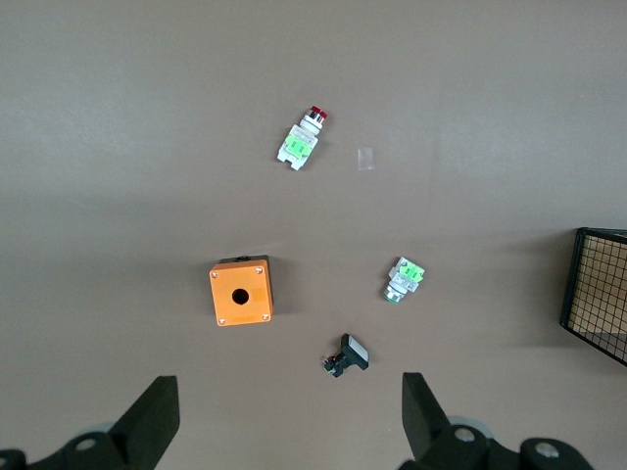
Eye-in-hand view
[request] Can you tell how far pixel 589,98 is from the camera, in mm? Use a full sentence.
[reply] Pixel 589,98 lies at roughly 524 mm from the camera.
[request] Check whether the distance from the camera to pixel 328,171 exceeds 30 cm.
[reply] yes
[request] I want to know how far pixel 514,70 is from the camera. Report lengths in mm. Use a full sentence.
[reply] Pixel 514,70 lies at roughly 512 mm from the camera.
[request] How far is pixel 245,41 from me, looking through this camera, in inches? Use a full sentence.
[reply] The depth of pixel 245,41 is 19.4 in.
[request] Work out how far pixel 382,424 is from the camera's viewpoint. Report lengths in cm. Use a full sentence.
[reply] The distance between the lens and pixel 382,424 is 61.2 cm.
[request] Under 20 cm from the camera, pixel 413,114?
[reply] no
